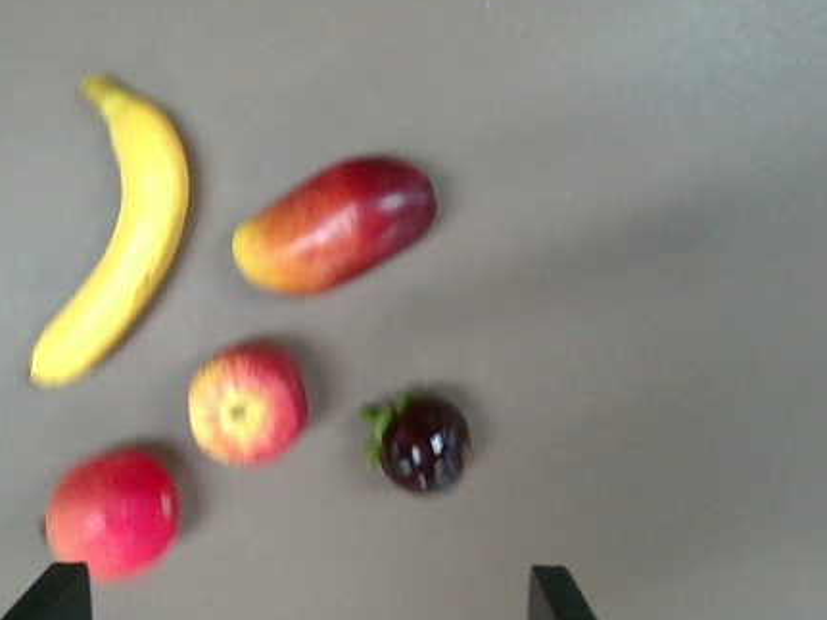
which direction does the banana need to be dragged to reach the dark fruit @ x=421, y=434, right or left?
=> right
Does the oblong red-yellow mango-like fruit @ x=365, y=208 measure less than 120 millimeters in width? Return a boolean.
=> true
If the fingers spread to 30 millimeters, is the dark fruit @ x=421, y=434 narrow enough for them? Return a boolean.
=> false
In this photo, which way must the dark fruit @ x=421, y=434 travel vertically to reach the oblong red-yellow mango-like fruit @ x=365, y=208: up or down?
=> up
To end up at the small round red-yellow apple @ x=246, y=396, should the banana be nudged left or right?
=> right
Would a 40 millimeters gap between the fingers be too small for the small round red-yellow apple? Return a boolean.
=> true
